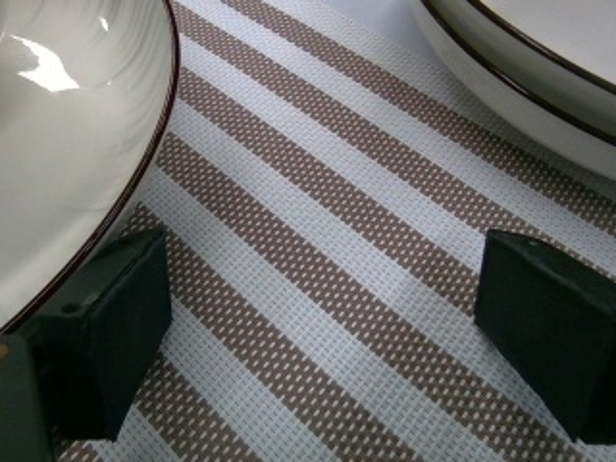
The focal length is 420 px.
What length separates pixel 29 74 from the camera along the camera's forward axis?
12.7cm

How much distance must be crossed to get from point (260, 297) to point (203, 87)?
0.077 metres

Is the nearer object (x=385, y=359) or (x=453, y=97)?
(x=385, y=359)

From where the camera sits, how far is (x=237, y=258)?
108 millimetres

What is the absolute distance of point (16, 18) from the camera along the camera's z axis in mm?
137

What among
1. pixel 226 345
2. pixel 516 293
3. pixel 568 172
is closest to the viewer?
pixel 516 293

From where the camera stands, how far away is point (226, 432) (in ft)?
0.291

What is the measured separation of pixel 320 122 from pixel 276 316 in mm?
64

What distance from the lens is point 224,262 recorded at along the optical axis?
0.107 metres

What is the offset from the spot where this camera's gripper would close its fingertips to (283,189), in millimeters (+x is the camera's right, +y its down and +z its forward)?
(-11, -19, 5)

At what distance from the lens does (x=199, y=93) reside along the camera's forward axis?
0.136 metres

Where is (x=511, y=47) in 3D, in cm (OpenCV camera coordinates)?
(4.5, -4.1, 9.5)

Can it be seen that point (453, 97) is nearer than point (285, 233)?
No

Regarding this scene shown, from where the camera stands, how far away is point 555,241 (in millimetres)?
114

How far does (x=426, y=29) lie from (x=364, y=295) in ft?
0.254

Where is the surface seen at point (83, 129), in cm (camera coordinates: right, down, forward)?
(-6.4, -2.9, 11.6)

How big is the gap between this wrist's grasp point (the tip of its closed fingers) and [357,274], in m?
0.011

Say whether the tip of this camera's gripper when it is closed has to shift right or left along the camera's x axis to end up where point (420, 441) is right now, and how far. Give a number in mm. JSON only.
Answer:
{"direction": "right", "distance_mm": 20}

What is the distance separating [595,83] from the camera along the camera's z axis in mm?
86

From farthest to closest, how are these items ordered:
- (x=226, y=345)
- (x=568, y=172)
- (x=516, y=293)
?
(x=568, y=172) → (x=226, y=345) → (x=516, y=293)

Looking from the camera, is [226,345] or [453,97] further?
[453,97]

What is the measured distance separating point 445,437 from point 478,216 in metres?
0.058

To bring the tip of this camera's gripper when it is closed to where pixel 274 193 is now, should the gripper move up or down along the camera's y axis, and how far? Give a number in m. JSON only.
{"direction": "up", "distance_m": 0.018}

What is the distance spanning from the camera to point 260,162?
12.3cm

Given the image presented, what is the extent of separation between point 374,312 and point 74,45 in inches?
4.95

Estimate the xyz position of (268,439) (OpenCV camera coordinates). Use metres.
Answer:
(-0.008, 0.044, 0.088)

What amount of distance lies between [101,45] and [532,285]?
0.137 meters
